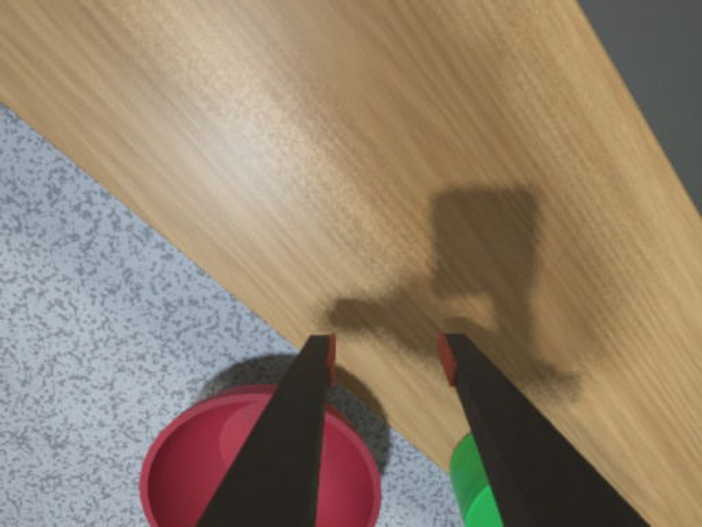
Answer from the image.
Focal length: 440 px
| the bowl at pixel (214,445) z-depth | 0.19 meters. |
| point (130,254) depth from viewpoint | 0.17 meters. |
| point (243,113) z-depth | 0.16 meters. |
